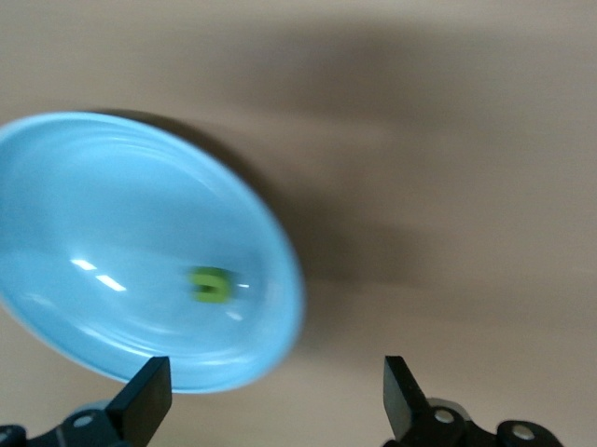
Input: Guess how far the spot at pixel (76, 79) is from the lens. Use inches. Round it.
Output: 7in or so.
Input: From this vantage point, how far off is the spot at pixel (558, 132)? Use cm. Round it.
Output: Close to 16cm.
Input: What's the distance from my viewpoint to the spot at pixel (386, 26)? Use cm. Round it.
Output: Somewhere near 15cm.
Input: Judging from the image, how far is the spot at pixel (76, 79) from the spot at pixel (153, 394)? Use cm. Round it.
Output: About 15cm.
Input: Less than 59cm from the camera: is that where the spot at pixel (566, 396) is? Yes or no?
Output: yes
